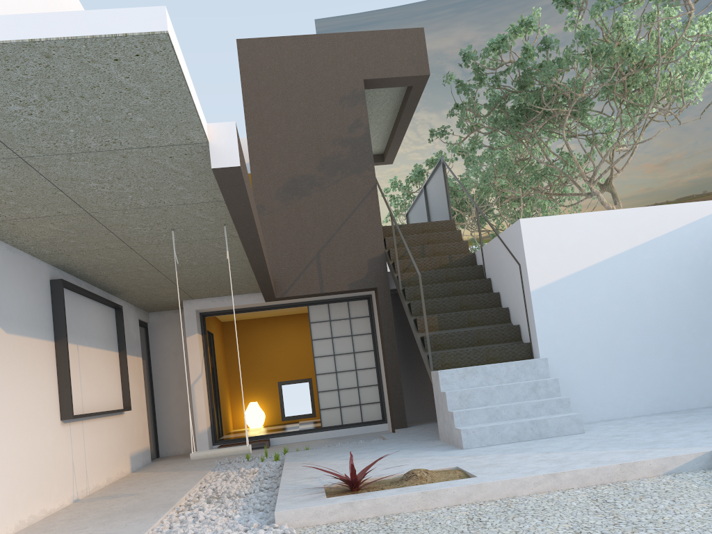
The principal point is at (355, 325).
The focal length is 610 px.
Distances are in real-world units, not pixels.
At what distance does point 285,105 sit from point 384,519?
671cm

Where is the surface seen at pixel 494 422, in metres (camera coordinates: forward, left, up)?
(5.81, -1.31, -0.92)

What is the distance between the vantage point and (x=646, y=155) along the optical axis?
62.9ft

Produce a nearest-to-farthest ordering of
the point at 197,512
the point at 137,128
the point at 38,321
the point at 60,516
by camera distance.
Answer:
the point at 137,128, the point at 197,512, the point at 60,516, the point at 38,321

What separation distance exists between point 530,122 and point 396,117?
2.64 metres

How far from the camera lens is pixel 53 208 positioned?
412 centimetres

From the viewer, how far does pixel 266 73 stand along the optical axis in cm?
873

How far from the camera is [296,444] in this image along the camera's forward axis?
8.57 meters

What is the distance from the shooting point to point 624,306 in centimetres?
663

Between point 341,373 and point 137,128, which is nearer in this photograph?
point 137,128

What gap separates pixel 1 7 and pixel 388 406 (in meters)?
6.31

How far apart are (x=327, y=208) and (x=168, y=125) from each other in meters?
5.59

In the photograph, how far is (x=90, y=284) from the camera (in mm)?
6726

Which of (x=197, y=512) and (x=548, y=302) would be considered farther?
(x=548, y=302)

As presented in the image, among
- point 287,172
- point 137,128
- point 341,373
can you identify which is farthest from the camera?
point 341,373

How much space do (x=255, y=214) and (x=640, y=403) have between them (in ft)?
14.9

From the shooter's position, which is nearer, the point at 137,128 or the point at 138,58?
the point at 138,58

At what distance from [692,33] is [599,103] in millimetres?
11587

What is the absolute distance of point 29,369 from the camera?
4.97m

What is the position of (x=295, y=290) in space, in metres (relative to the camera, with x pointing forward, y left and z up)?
(8.47, 0.84, 0.48)

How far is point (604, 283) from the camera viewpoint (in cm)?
663

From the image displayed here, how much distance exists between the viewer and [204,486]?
5.81 m

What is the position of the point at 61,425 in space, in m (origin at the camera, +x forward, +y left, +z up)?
(5.50, 2.64, -0.90)
